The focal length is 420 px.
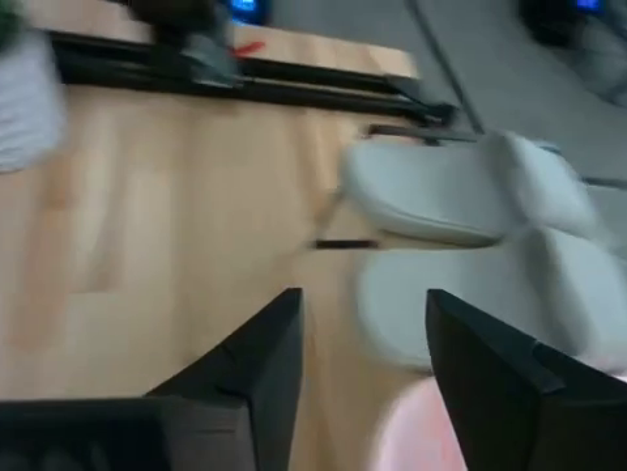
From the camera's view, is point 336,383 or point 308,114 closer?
point 336,383

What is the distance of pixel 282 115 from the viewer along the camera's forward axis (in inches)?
23.47

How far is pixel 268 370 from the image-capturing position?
6.5 centimetres

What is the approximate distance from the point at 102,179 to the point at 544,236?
1.411ft

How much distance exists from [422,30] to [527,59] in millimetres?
782

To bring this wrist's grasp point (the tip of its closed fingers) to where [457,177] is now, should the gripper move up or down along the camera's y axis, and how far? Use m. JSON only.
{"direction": "up", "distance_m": 0.066}

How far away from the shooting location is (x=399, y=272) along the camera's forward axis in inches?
10.87

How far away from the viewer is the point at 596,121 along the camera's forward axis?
259.2 centimetres

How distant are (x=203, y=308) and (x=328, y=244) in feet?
0.521

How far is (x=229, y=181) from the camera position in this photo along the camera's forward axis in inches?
20.04

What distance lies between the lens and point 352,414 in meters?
0.393

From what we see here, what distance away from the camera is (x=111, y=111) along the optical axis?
1.711 feet

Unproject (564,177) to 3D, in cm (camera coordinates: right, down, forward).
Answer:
(20.4, -4.7, 33.3)

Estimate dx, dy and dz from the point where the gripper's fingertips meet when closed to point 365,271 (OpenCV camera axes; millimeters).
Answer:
(16, 5, 158)

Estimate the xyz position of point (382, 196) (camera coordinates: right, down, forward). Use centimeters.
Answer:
(5.0, -2.8, 31.0)

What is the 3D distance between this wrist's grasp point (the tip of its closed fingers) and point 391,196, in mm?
213

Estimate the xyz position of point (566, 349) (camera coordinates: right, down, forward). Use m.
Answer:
(0.161, 0.073, 0.262)

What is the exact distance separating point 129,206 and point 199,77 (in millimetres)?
203

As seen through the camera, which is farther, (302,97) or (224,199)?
(302,97)

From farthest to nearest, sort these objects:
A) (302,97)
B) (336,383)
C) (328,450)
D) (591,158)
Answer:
1. (591,158)
2. (302,97)
3. (336,383)
4. (328,450)

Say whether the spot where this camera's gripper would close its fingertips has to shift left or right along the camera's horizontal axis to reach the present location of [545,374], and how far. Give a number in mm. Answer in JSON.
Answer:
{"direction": "right", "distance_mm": 20}

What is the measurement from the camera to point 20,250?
402mm

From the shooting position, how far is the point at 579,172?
7.343 feet

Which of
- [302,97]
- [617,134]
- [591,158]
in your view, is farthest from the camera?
[617,134]

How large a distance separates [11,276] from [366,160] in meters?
0.328

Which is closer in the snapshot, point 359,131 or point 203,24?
point 203,24

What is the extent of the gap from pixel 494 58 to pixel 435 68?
56.1 centimetres
